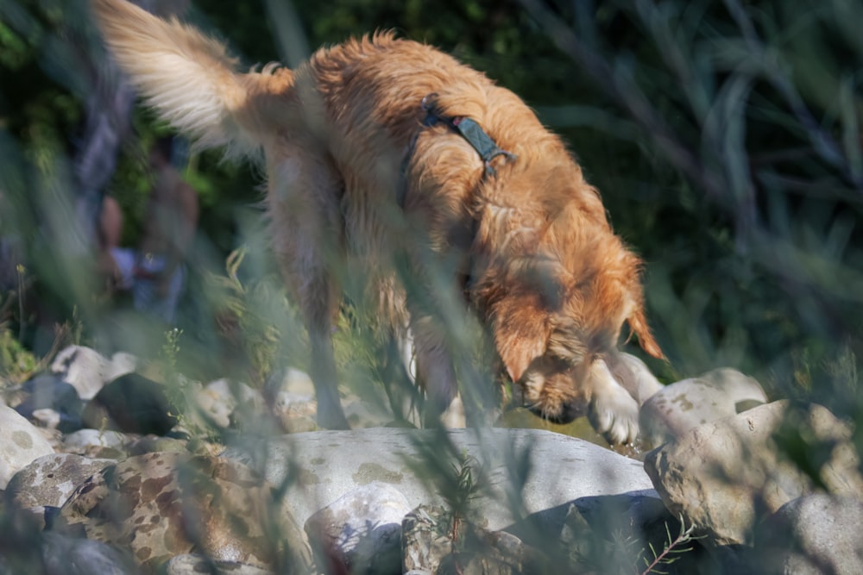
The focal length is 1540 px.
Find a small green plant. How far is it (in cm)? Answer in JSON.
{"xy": [173, 374], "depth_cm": 262.4}
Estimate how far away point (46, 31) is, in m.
2.67
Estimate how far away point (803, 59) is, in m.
2.60
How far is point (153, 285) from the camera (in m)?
2.77
